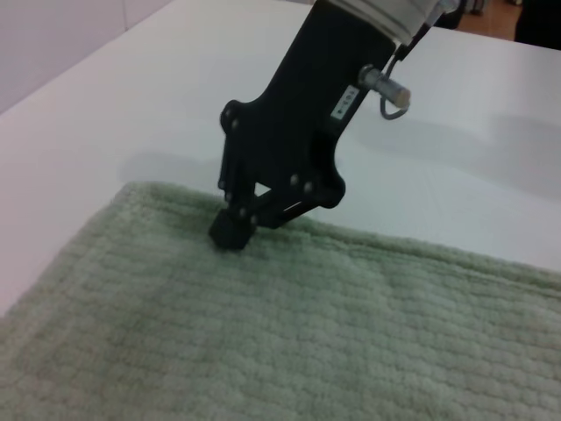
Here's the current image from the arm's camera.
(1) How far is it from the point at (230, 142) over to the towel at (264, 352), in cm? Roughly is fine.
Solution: 11 cm
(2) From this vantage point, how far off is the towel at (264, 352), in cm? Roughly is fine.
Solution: 26 cm
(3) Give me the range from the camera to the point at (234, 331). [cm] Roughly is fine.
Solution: 27 cm
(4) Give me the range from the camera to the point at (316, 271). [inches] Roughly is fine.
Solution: 12 in
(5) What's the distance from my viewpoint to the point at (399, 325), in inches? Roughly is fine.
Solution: 11 in
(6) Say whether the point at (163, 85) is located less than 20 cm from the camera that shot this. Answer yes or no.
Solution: no
